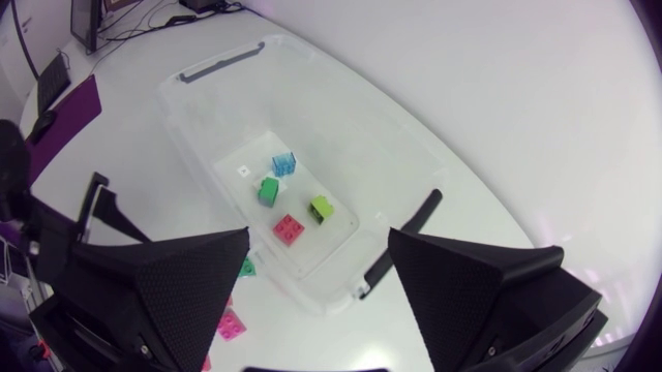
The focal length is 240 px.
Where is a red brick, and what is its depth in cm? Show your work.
Pixel: (288, 227)
Endpoints: (279, 220), (297, 238)
Size in the image = sqrt((297 - 279)^2 + (238 - 220)^2) = 25 px
Physical size ≈ 3.3 cm
Distance from the camera = focal length * physical size / size in the image = 240 * 3.3 / 25 = 31.7 cm
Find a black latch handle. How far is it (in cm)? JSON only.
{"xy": [422, 212], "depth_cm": 17.4}
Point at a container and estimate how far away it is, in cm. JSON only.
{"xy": [311, 83], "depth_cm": 28.3}
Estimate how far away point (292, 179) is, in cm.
37.3
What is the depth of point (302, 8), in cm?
53.7
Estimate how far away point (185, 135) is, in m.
0.17
